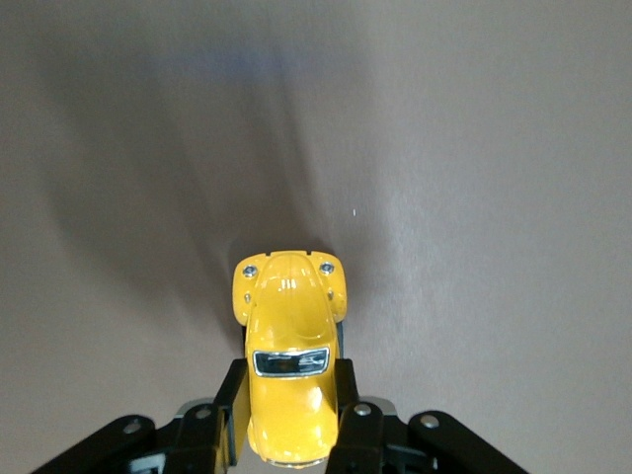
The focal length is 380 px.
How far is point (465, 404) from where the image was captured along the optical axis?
0.18 metres

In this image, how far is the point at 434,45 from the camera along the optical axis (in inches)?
5.53

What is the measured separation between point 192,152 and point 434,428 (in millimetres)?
126

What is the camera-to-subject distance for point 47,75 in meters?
0.14

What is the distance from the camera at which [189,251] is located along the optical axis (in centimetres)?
15.8

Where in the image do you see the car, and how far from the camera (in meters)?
[287, 371], 0.134 meters

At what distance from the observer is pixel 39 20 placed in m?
0.14

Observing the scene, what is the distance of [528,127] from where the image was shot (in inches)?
5.84

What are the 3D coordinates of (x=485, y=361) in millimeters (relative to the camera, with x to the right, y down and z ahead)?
(77, 57, 175)

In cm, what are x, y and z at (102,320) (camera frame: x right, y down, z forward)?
(-9.5, 3.6, 16.6)

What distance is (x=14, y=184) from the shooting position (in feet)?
0.49

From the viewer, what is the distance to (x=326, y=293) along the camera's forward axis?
140 mm

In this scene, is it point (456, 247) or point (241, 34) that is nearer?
point (241, 34)

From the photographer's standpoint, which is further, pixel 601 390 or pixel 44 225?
pixel 601 390

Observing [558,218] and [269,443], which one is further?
[558,218]

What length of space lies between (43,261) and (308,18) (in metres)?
0.14

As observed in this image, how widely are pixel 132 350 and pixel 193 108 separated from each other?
10.9 centimetres

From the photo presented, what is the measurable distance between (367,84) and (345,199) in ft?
0.15
